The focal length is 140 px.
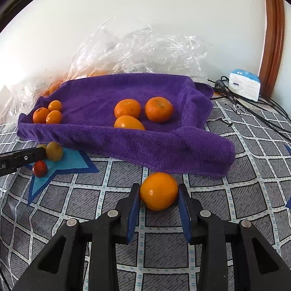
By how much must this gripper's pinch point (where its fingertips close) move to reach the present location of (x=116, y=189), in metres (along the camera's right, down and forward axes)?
(-0.044, 0.002, 0.007)

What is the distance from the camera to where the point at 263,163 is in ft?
0.426

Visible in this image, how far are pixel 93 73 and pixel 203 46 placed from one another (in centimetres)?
32.0

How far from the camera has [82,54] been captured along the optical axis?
345 mm

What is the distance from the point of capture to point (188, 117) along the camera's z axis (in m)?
0.156

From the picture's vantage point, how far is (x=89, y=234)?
0.204 ft

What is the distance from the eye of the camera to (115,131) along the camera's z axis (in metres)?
0.144

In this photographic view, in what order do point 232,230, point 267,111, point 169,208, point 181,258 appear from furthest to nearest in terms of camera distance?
point 267,111 > point 169,208 > point 181,258 > point 232,230

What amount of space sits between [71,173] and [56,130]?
0.219 ft

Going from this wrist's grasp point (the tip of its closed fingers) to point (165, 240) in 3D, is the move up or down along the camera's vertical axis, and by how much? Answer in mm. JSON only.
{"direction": "down", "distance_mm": 36}

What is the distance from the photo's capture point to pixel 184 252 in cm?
8.5

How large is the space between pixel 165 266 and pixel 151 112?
0.583ft

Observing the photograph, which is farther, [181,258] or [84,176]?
[84,176]

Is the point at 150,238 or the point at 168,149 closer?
the point at 150,238

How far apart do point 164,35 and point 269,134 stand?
1.157 feet

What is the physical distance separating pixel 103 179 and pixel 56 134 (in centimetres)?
10.5

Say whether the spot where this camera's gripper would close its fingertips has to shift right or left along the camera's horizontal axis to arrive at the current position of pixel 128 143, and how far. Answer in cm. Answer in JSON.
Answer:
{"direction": "left", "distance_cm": 3.1}

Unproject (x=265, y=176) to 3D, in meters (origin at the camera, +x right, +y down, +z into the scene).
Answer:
(0.141, 0.035, 0.114)

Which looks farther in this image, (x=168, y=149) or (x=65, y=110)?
(x=65, y=110)

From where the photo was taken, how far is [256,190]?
0.338 feet

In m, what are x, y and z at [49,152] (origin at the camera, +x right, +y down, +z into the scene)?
(-0.134, 0.007, 0.158)

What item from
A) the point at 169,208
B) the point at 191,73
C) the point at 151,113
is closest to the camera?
the point at 169,208

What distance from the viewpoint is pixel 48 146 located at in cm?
16.0

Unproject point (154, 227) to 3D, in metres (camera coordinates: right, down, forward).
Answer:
(0.006, 0.071, 0.104)

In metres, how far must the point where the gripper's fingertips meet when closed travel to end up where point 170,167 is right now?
0.027

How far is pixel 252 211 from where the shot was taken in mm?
92

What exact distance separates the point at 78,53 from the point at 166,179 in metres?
0.473
